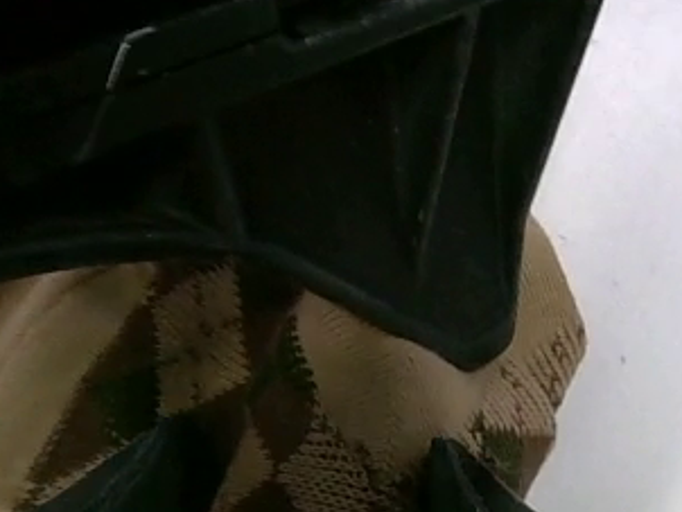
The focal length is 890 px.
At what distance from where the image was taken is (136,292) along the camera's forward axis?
0.556ft

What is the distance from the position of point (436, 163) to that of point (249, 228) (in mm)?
33

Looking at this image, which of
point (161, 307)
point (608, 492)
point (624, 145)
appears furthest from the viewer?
point (624, 145)

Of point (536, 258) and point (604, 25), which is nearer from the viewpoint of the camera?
point (536, 258)

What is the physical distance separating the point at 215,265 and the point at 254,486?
53mm

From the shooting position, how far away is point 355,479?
0.472 feet

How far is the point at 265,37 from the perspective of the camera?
9.3cm

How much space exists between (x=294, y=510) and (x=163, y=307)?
5.1cm

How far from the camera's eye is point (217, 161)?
102 mm

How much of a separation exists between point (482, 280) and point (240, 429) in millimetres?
55

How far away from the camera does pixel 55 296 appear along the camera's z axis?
6.29 inches

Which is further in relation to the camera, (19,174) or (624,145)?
(624,145)

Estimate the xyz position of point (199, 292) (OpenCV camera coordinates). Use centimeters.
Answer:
(-2.9, 0.8, 18.0)

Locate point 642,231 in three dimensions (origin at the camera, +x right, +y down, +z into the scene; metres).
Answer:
(0.075, -0.006, 0.222)

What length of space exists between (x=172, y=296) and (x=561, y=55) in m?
0.087

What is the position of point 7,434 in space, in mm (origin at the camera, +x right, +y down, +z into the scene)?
(-57, 31, 149)

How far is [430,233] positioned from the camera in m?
0.138

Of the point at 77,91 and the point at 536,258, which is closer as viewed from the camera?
the point at 77,91

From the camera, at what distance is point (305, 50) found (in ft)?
0.315

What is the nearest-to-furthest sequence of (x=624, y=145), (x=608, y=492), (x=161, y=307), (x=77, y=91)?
(x=77, y=91)
(x=161, y=307)
(x=608, y=492)
(x=624, y=145)

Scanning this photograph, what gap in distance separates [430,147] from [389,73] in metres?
0.014

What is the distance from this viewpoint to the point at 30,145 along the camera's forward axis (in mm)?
82

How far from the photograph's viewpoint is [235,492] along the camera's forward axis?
0.149 m
